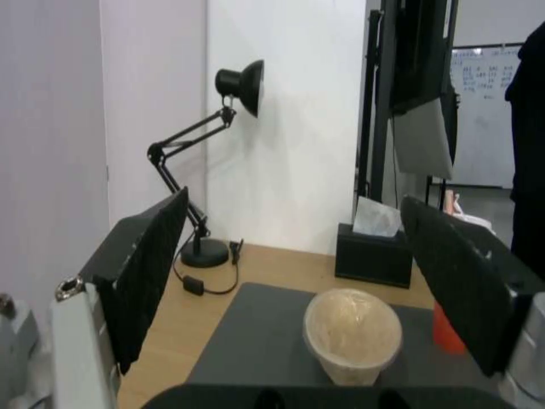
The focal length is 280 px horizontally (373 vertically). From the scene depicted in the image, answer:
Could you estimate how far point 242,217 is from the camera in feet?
3.305

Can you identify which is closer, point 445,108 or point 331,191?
point 331,191

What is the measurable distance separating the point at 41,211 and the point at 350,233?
910mm

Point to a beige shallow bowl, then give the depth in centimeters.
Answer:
(352, 332), 50.4 centimeters

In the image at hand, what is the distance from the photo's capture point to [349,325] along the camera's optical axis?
20.26 inches

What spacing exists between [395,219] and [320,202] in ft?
0.816

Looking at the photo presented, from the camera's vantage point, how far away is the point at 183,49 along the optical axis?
3.164 ft

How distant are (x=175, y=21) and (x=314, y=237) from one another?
0.738 meters

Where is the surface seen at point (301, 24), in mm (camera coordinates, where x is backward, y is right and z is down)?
(-889, 95, -435)

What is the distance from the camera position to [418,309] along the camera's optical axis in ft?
2.091

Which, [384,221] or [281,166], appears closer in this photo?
[384,221]

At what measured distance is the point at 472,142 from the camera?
250.0cm

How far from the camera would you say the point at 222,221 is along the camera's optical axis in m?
1.029

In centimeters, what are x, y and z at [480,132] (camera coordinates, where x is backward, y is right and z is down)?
(-246.9, 188.6, -48.6)

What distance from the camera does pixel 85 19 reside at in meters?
0.935

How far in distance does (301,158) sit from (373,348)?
1.857 feet

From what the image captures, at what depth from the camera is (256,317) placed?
0.585m

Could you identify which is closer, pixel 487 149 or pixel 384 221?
pixel 384 221
